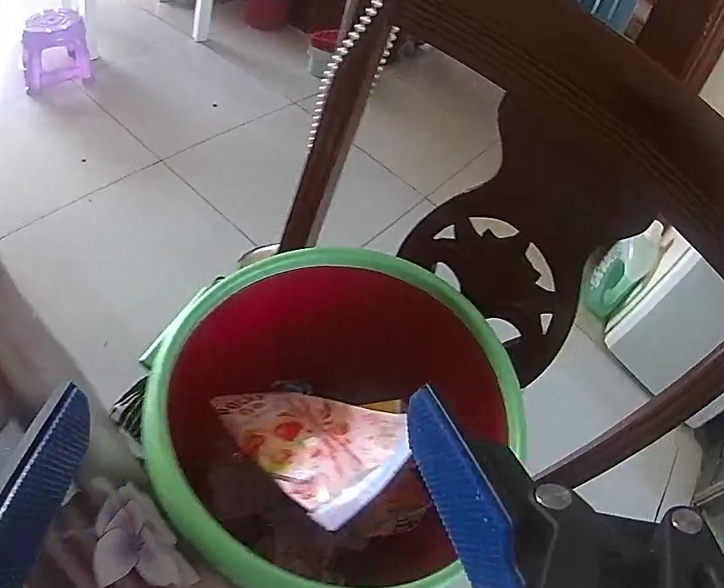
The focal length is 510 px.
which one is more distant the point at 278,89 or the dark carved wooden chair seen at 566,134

point at 278,89

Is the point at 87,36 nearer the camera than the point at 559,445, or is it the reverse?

point at 559,445

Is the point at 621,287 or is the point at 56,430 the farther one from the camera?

point at 621,287

